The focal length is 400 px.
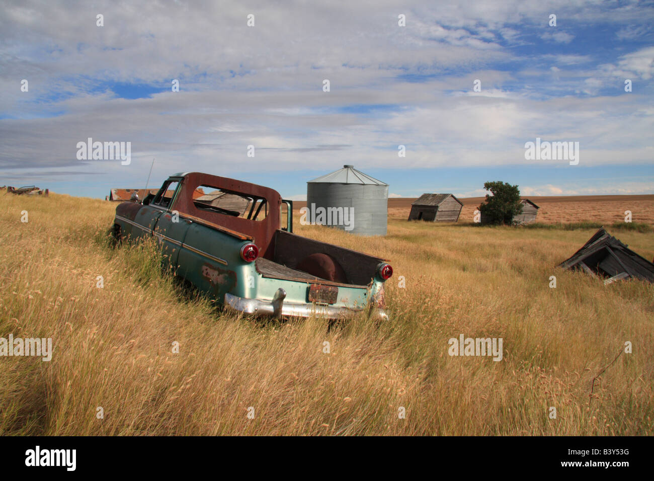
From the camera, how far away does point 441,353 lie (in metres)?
4.77

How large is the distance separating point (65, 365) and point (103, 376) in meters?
0.27

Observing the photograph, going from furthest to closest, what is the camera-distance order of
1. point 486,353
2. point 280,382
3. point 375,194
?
point 375,194 > point 486,353 > point 280,382

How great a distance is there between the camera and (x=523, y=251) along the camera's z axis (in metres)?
18.4

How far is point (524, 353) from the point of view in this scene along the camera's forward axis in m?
5.37

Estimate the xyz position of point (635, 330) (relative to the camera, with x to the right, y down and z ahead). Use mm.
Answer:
(5173, 1508, 6750)

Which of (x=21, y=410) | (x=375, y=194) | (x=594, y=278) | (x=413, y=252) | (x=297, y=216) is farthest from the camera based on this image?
(x=297, y=216)

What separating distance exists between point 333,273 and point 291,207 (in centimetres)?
225

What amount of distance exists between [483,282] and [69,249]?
9.20 metres

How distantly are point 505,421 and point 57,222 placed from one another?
9.70 meters

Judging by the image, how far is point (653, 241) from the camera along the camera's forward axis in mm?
26469

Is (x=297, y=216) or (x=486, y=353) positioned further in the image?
(x=297, y=216)

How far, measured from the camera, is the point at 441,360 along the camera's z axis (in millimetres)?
4602

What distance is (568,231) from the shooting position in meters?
34.2

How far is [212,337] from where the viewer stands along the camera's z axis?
3891mm

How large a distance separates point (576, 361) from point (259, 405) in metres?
4.39

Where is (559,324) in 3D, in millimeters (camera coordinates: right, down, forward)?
(3747, 1360, 6488)

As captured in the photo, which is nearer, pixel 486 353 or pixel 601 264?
pixel 486 353

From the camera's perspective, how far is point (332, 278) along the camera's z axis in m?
5.82

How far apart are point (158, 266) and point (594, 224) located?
40651 millimetres

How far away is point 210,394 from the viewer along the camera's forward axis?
2.72 m

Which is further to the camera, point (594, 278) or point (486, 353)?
point (594, 278)

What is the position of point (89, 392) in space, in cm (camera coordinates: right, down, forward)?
(-145, 93, 246)
